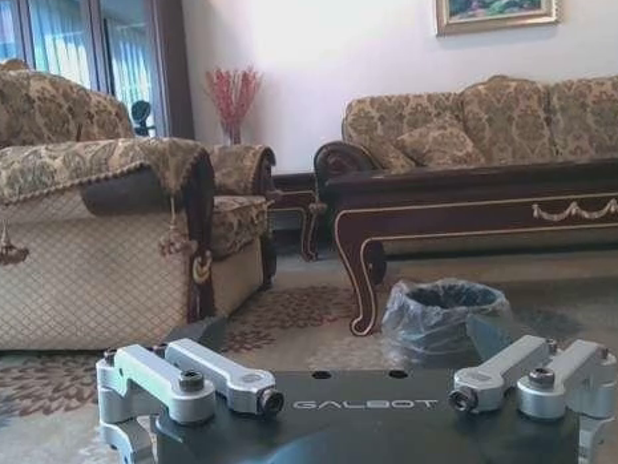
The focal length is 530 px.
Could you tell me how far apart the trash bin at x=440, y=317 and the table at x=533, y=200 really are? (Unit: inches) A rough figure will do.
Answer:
Somewhere around 29 inches.
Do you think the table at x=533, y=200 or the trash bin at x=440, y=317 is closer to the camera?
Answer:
Looks like the trash bin.
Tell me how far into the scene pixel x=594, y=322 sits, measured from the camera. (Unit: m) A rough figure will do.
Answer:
I'd estimate 1.62 metres.
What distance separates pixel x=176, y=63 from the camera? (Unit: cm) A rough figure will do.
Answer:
Roughly 359 centimetres.
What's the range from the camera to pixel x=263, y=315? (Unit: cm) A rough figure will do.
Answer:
I'd say 202 centimetres.
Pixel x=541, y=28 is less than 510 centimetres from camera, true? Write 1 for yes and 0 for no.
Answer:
1
